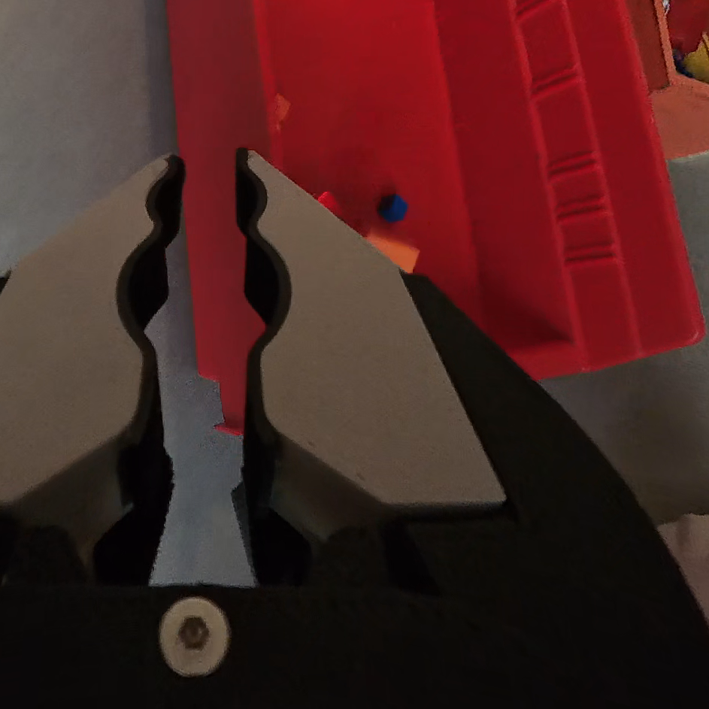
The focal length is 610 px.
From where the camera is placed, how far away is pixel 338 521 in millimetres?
74

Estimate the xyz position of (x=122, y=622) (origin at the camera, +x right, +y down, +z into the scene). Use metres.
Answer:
(-0.021, 0.022, 0.054)

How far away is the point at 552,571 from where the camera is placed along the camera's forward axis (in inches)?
2.77

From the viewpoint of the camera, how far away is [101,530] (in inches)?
3.05

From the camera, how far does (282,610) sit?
58 millimetres

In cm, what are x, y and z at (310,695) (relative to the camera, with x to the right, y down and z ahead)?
(-0.5, 2.5, 5.4)

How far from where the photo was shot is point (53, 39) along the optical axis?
0.221 metres

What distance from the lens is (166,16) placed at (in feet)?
0.838

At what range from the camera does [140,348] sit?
0.261 feet

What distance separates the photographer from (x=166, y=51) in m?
0.256

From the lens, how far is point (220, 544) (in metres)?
0.276
